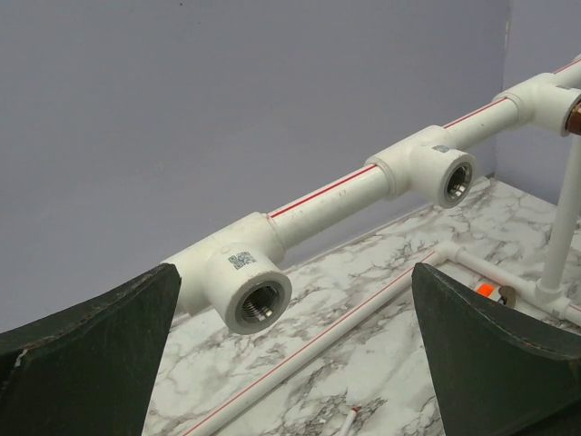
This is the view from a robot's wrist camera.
measured depth of the open threaded T-fitting at (x=256, y=293) (centimetres):
20.2
z offset the point at (x=466, y=345) from the point at (x=526, y=364) (centimetres):
2.7
the point at (x=227, y=391) depth (centimetres):
59.0
farther item, the point at (x=267, y=344) vs the point at (x=340, y=188):
point at (x=267, y=344)
depth to the point at (x=196, y=20) (centimetres):
53.4
